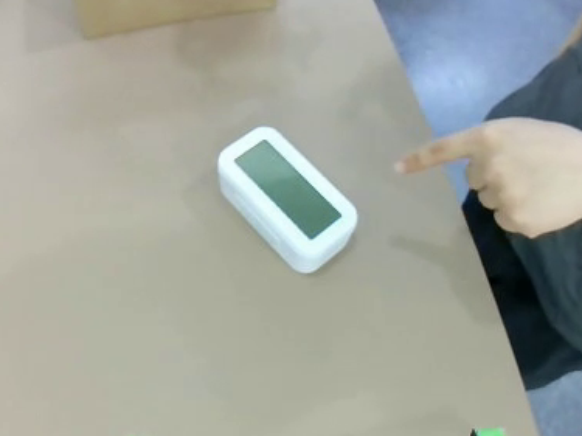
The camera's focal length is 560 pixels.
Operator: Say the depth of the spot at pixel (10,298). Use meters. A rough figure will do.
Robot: 0.50 meters
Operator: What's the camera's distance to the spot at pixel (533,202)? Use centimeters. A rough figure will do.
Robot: 35 centimeters
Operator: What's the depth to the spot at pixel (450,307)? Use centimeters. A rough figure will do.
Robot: 53 centimeters
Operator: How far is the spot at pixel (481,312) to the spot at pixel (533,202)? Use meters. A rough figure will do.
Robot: 0.20 meters
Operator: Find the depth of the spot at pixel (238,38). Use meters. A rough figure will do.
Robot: 0.66 meters
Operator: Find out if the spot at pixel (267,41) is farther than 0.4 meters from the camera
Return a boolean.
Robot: true
